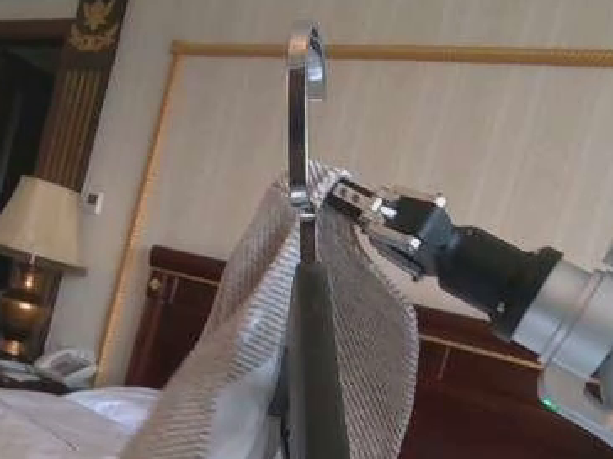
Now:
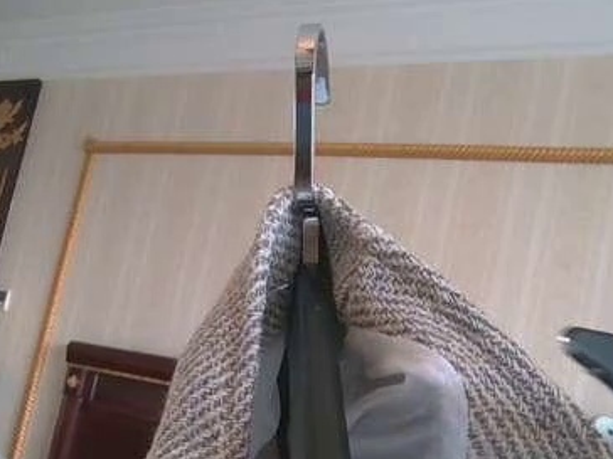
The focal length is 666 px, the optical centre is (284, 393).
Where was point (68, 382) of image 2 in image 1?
[150, 285]
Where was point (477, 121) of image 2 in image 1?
[571, 21]
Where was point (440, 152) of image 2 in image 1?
[527, 55]
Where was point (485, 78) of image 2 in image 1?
out of view
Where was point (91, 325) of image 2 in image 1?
[173, 230]
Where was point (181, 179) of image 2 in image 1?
[262, 83]
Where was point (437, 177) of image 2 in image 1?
[520, 83]
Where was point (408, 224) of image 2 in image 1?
[486, 135]
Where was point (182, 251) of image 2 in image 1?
[260, 158]
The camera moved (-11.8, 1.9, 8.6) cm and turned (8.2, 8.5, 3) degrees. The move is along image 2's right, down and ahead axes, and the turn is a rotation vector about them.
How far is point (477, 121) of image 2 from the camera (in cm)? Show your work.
Match in image 1: (571, 21)
Lens distortion: small
With the camera's turn undone = (571, 21) rotated by (-8.2, -8.5, -3) degrees = (431, 141)
Disparity in x = 431 - 477 = -46 px
Pixels from centre = 431 - 284 = 147 px
Depth = (focal length * move right - pixels from centre * move ahead) / disparity = (666 * (-11.8) - 147 * 8.6) / (-46) = (-7858.8 - 1264.2) / (-46) = -9123 / (-46) = 198.3 cm
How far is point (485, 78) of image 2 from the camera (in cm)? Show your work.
Match in image 1: out of view, so can't triangulate
Depth ~ 202.8 cm
